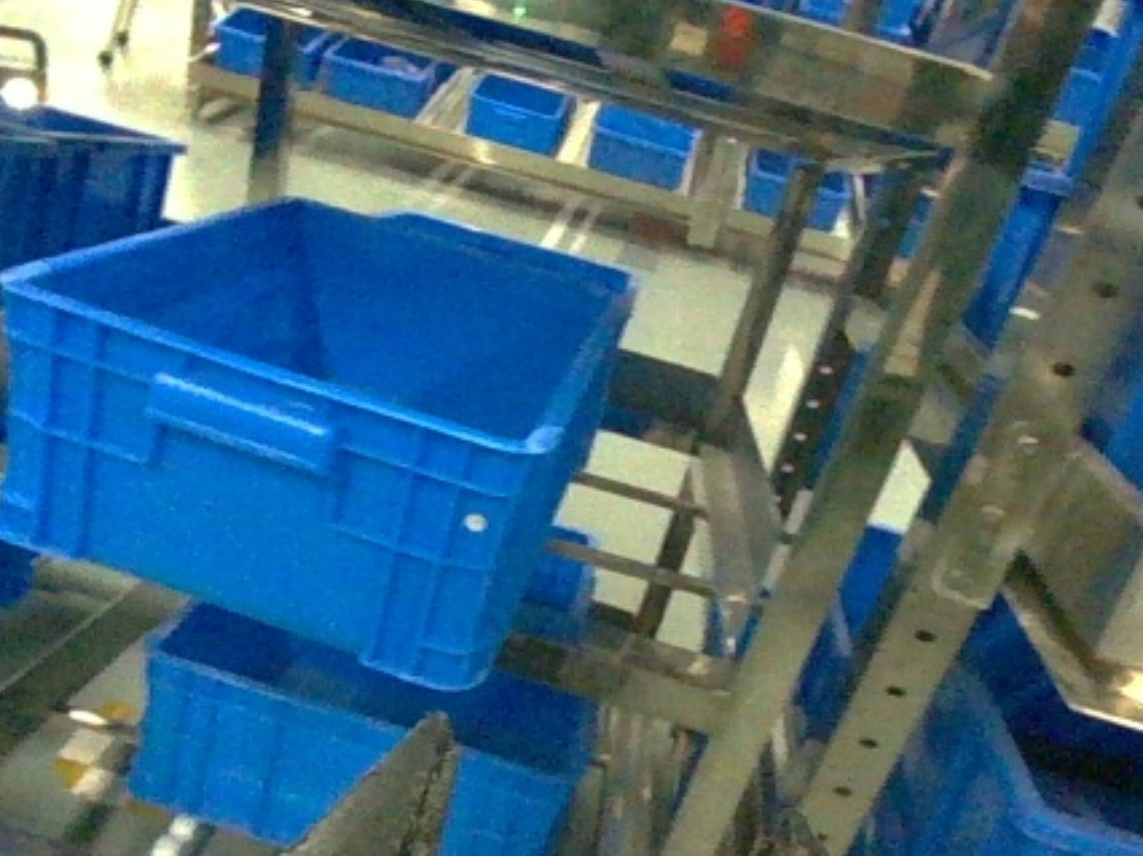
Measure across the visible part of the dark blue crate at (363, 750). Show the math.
Actual size ≈ 40.2 cm
Endpoints: (149, 681), (565, 815)
Size in the image = √((565 − 149)² + (815 − 681)²) = 437 px
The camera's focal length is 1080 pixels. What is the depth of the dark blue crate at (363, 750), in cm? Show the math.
Distance = focal length × actual size / size in the image = 1080 × 40.2 / 437 = 99.4 cm
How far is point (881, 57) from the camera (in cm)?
54.0
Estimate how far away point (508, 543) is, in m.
0.604
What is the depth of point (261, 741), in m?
1.000
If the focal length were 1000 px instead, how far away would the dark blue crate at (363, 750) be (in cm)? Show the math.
Distance = focal length × actual size / size in the image = 1000 × 40.2 / 437 = 92.0 cm
